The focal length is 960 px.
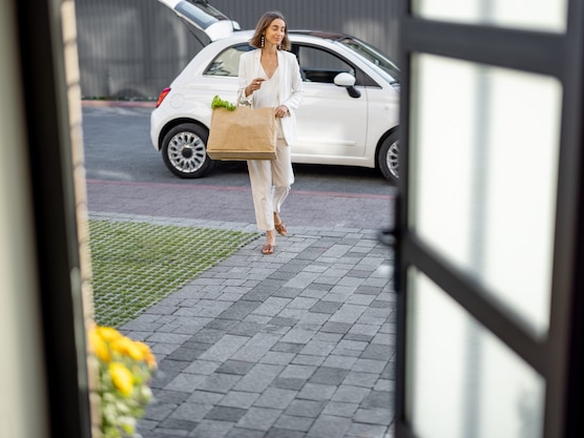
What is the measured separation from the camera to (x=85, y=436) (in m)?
3.25

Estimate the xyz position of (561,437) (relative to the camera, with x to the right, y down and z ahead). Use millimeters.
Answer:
(697, 565, 2477)

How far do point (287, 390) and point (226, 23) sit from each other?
7906 millimetres

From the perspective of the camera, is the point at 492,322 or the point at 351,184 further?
the point at 351,184

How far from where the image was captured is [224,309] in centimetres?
689

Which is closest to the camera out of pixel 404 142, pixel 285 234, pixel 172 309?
pixel 404 142

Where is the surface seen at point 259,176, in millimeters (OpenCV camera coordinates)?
(-272, -357, 8142)

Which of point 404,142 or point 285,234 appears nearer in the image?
point 404,142

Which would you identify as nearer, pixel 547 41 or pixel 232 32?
pixel 547 41

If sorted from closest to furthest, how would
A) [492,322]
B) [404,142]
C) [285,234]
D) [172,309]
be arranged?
1. [492,322]
2. [404,142]
3. [172,309]
4. [285,234]

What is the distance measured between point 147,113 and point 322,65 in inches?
149

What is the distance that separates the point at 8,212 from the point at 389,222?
6757 millimetres

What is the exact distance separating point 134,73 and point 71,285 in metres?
17.7

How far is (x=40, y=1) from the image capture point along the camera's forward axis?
287 centimetres

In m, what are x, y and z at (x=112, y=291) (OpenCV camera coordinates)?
(-1.38, 0.56, 7.41)

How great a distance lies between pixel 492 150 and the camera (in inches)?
112

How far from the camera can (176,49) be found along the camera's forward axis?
20.1 meters

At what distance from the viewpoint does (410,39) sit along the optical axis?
3.22 metres

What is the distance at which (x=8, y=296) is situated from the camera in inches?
120

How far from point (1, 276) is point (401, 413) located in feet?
5.08

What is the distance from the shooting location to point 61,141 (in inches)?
117

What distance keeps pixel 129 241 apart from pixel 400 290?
574 cm

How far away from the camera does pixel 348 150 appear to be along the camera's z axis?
11.2m
